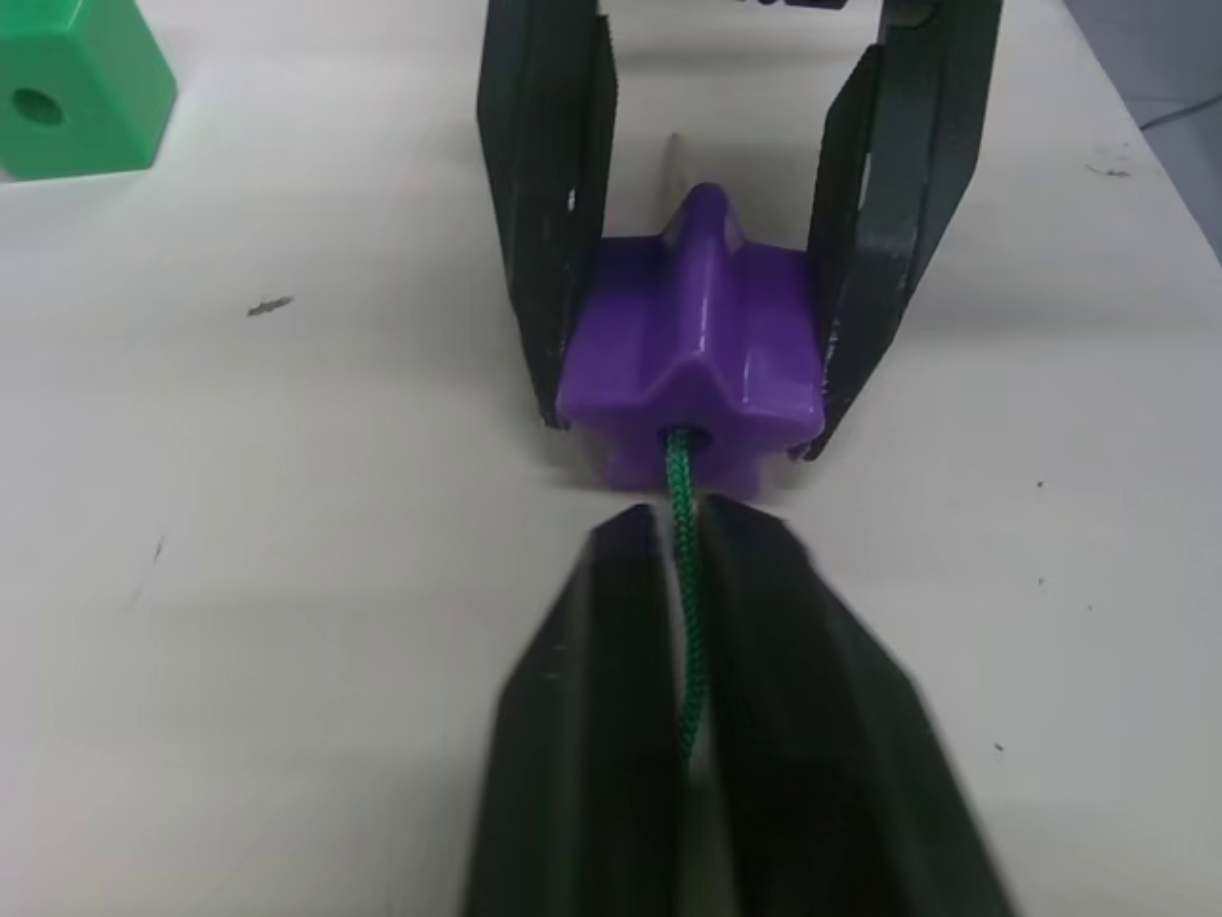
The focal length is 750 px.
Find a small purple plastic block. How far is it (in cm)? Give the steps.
Location: (694, 333)
Opposite edges: (573, 329), (819, 347)
Apparent span = sqrt((819 - 573)^2 + (347 - 329)^2) = 247 px
Physical span: about 3.1 cm
Depth = focal length * physical span / apparent span = 750 * 3.1 / 247 = 9.4 cm
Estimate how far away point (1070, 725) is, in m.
0.087
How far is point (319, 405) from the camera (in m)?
0.115
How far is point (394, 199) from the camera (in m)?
0.142
